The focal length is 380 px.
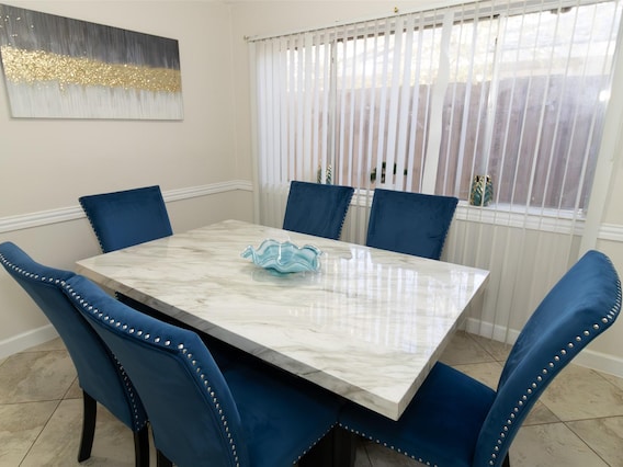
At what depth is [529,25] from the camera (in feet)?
6.93

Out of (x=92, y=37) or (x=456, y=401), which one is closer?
(x=456, y=401)

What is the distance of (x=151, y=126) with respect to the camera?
2.87 metres

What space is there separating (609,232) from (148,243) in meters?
2.51

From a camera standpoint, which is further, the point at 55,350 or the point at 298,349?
the point at 55,350

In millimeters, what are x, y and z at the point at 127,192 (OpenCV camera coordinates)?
(-1093, -244, 2234)

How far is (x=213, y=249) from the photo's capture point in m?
1.98

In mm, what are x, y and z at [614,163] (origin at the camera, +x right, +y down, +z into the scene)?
(1581, -364, 2053)

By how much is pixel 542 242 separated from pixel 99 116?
292 cm

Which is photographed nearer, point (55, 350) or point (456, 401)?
point (456, 401)

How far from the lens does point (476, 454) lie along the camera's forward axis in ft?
3.42

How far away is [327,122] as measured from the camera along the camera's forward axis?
294cm

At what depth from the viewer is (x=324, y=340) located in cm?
115

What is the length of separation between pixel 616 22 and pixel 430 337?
1919 millimetres

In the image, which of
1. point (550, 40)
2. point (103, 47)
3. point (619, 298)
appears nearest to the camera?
point (619, 298)

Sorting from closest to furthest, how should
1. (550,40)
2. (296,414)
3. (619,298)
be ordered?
(619,298) → (296,414) → (550,40)

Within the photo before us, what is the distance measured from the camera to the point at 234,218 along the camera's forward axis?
377 centimetres

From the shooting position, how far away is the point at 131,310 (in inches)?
33.5

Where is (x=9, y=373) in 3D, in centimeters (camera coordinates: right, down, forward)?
(-174, 81, 214)

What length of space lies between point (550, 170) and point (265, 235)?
1650mm

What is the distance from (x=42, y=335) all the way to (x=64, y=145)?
4.12 feet

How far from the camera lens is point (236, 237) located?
7.20 ft

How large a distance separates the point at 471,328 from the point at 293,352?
1.98 meters
